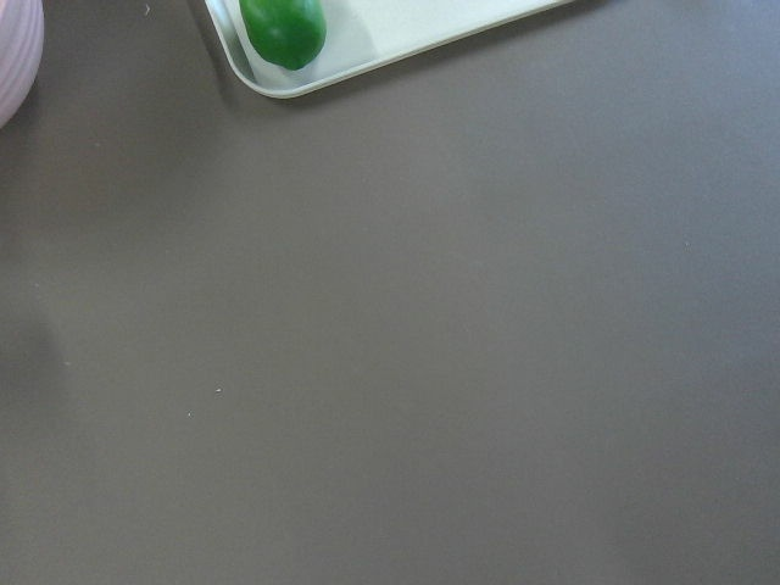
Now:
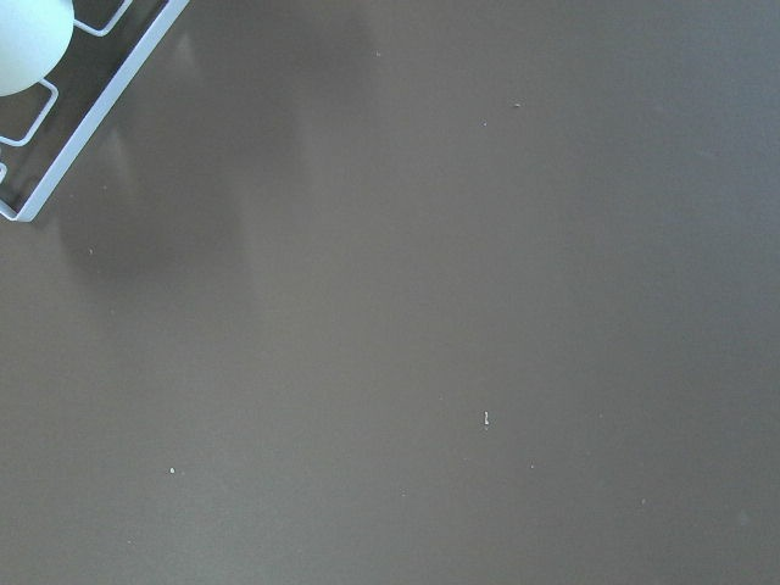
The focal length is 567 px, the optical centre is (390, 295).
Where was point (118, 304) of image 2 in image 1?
out of view
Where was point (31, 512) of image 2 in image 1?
out of view
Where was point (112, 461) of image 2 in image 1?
out of view
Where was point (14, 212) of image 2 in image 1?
out of view
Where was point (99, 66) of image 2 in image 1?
out of view
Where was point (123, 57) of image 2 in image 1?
out of view
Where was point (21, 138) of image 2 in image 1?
out of view
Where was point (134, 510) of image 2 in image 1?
out of view
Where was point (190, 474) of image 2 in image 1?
out of view
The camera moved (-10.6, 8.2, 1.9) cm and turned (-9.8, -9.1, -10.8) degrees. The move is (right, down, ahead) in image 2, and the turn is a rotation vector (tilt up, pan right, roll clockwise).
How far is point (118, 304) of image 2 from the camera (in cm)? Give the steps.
Same point in image 1: out of view, so can't triangulate
Depth by eye ≈ 36.8 cm
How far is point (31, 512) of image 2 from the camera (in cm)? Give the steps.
Same point in image 1: out of view, so can't triangulate
Depth by eye ≈ 37.9 cm
